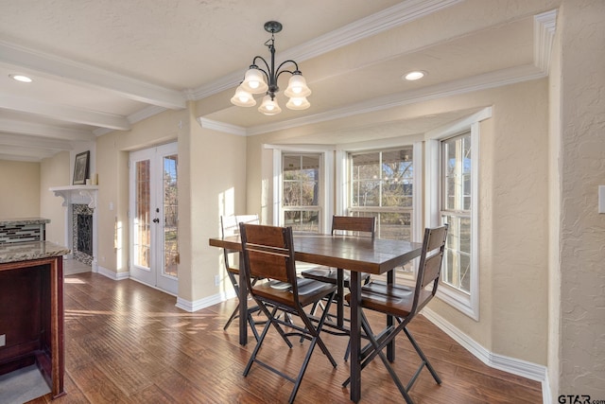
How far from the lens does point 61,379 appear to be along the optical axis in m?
1.86

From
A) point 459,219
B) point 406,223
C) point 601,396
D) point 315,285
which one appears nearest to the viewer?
point 601,396

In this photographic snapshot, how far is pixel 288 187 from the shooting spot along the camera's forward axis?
3.90 m

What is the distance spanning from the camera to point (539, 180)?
6.57ft

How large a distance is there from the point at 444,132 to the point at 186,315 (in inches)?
128

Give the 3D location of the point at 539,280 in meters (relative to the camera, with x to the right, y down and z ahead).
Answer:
(1.64, 0.54, 2.01)

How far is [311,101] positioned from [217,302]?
256 centimetres

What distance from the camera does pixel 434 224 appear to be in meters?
3.05

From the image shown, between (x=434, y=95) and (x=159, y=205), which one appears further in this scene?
(x=159, y=205)

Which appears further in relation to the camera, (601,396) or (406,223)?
(406,223)

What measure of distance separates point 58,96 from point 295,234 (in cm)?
325

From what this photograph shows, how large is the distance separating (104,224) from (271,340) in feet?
12.6

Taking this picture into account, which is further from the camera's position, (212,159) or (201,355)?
(212,159)

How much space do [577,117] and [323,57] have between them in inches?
63.2

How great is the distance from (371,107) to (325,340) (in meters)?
2.22

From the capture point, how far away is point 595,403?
53.7 inches

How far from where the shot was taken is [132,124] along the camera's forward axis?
4238 millimetres

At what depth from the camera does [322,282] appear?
2.33 meters

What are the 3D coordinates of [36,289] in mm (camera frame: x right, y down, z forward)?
(-1946, 643, 2125)

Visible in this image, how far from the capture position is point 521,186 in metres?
2.07

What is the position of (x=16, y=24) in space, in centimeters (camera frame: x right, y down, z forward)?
(-195, -121, 199)

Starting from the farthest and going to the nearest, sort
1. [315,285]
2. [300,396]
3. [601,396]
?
[315,285] > [300,396] > [601,396]

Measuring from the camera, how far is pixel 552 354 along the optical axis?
1.73 m
